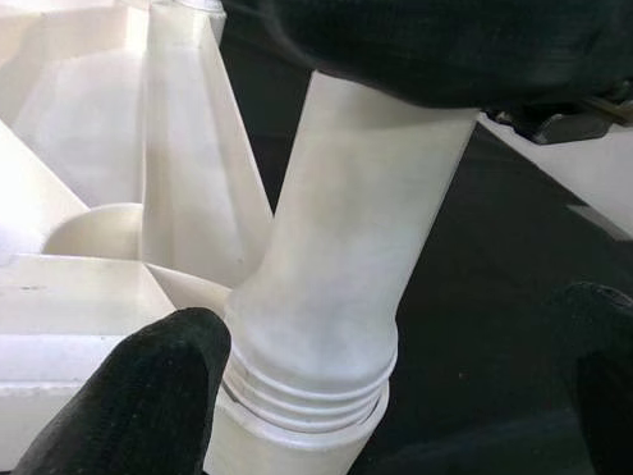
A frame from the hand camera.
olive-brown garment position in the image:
Olive-brown garment not visible
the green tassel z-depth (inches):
Green tassel not visible
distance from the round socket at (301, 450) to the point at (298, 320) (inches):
1.8
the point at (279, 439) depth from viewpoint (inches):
6.4
